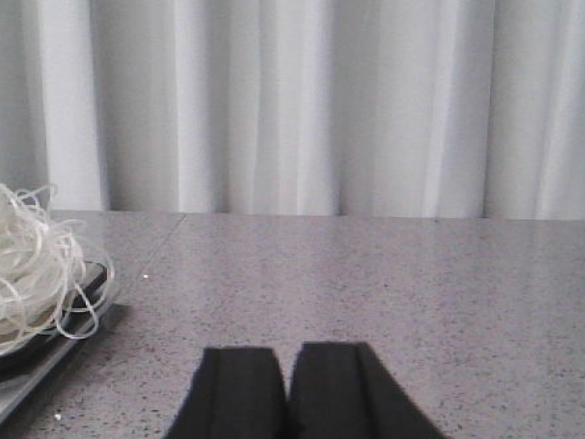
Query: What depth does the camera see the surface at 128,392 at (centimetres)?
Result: It's 36 cm away.
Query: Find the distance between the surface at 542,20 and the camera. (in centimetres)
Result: 68 cm from the camera.
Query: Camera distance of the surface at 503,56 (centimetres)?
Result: Its depth is about 70 cm.
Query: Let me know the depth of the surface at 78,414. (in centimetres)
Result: That's 34 cm.
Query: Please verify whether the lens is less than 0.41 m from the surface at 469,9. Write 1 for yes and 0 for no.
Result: 0
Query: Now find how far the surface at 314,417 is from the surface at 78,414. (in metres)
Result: Looks like 0.28 m.
